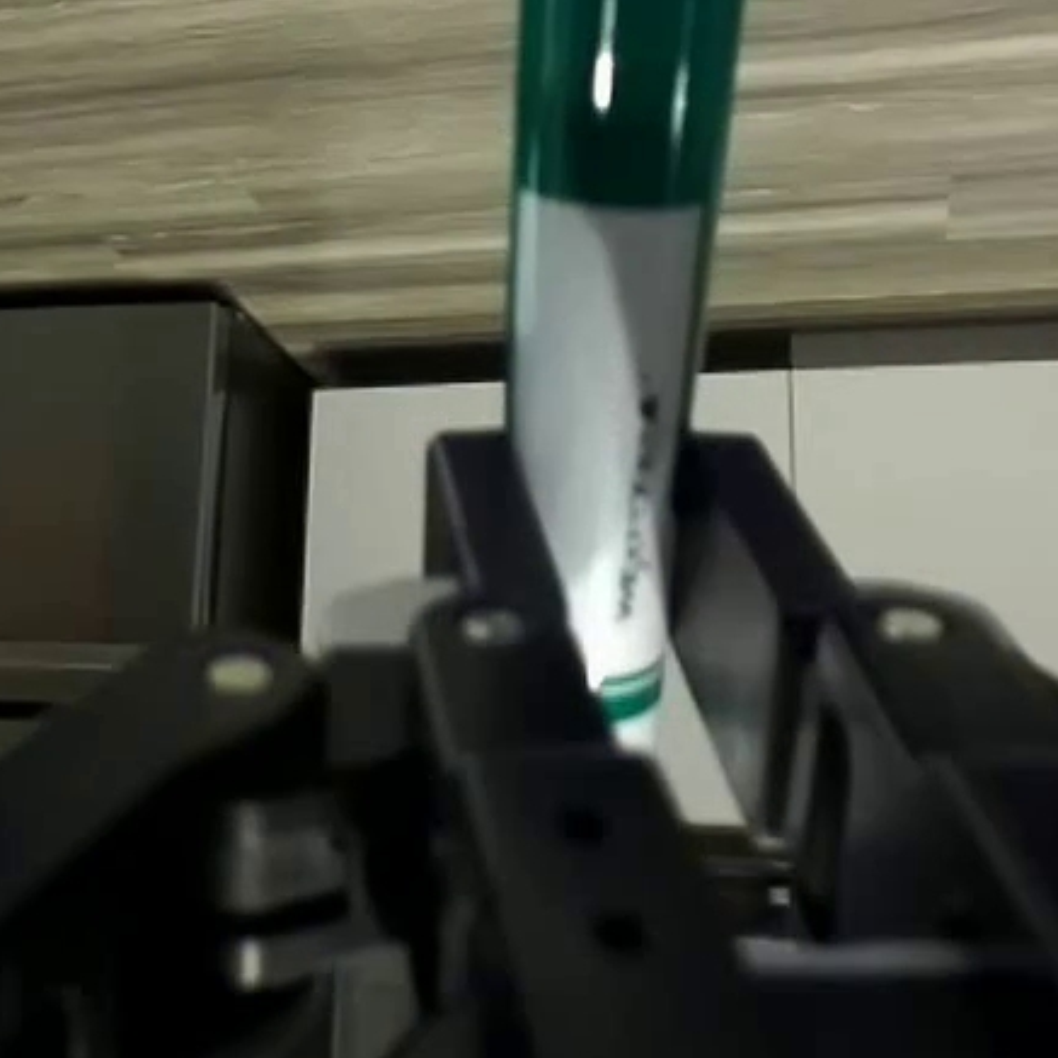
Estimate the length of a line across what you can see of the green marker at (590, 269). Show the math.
Real size: about 1.6 cm
Opposite edges: (512, 263), (705, 280)
Size in the image = sqrt((705 - 512)^2 + (280 - 263)^2) = 194 px
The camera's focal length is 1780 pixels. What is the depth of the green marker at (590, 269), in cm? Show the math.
Depth = focal length * real size / size in the image = 1780 * 1.6 / 194 = 14.7 cm
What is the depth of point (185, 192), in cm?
258.1
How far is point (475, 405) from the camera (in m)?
3.205
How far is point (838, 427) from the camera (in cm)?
297.4
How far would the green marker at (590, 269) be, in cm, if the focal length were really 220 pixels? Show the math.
Depth = focal length * real size / size in the image = 220 * 1.6 / 194 = 1.8 cm
